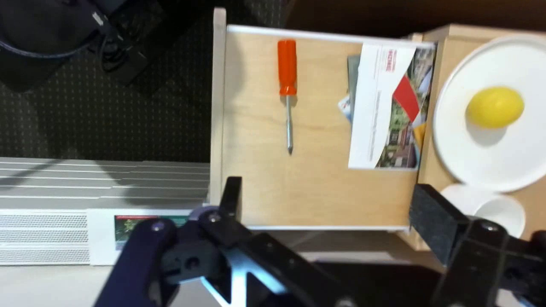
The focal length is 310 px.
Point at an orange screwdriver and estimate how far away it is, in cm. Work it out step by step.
Location: (287, 44)
Edges: (286, 39), (290, 154)
Size in the image = sqrt((290 - 286)**2 + (154 - 39)**2) = 115 px
Actual size ~ 19.0 cm
Depth = focal length * actual size / size in the image = 310 * 19.0 / 115 = 51.2 cm
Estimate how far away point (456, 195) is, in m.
0.569
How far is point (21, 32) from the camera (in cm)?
42.3
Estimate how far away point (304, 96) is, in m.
0.533
